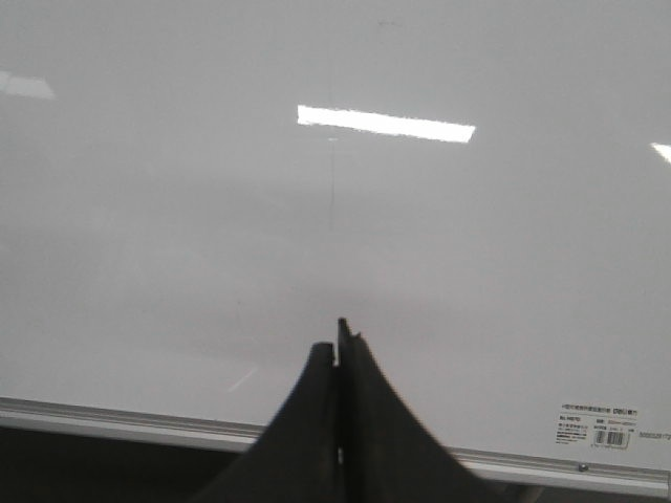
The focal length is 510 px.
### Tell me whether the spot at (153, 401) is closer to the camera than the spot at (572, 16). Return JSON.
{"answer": false}

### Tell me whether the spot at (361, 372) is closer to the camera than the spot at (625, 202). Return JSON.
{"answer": true}

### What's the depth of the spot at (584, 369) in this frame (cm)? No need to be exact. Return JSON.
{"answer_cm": 32}

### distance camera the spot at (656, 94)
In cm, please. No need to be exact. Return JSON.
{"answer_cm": 29}

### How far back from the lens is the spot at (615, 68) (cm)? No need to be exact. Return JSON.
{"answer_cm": 29}

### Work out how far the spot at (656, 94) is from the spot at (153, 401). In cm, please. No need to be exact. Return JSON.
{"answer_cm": 35}

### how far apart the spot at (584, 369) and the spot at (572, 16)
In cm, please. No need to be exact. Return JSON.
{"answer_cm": 21}

